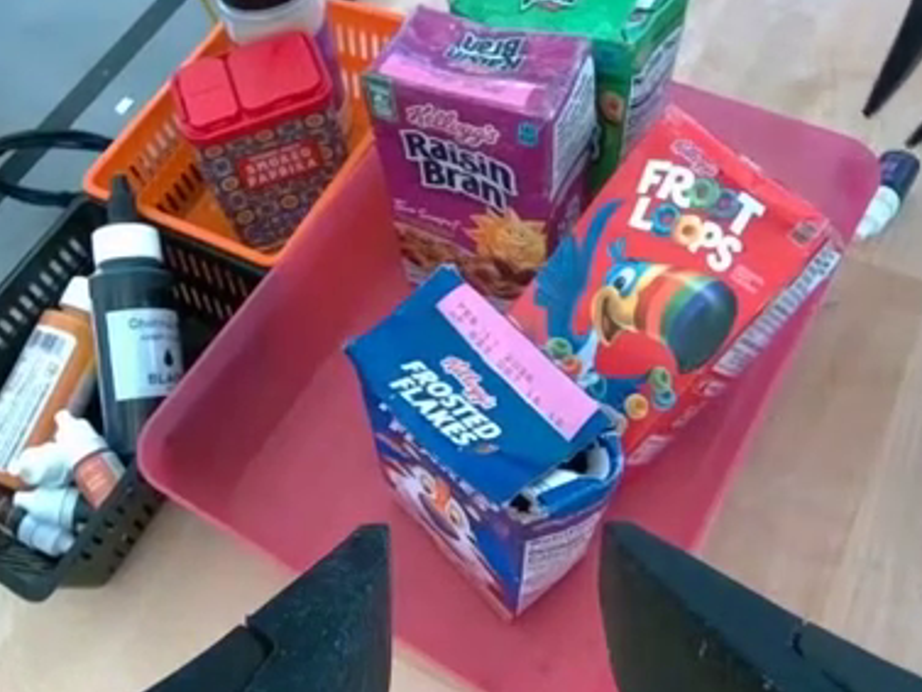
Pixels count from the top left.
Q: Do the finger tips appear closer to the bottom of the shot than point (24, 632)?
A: No.
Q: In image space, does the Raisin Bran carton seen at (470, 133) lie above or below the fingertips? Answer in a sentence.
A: The Raisin Bran carton seen at (470, 133) appears above the fingertips in the picture.
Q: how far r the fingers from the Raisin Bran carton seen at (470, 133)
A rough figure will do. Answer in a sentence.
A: Distance from the claw tips to the Raisin Bran carton seen at (470, 133) is estimated at 20 cm.
